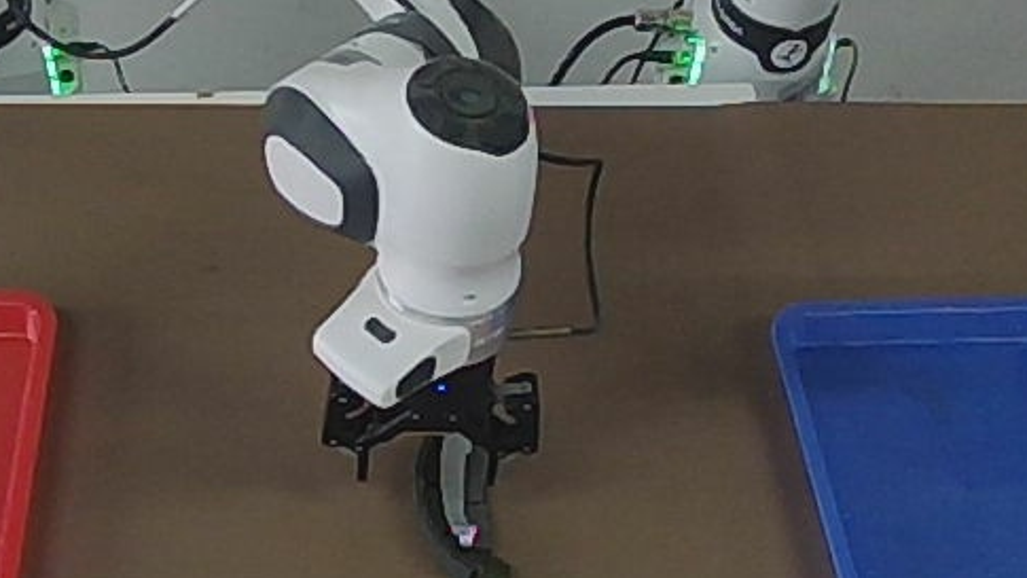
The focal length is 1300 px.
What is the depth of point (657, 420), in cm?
104.4
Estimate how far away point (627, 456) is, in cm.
102.3
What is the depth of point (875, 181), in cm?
119.8
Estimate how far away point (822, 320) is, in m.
1.077
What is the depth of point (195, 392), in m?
1.050
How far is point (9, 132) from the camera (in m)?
1.214
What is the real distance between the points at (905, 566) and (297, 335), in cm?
50.6
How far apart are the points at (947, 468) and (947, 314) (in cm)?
14.1
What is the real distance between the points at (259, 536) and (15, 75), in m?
0.620
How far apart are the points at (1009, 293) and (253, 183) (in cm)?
66.8
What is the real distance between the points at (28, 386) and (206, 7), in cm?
103.6
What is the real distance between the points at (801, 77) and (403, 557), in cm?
71.8
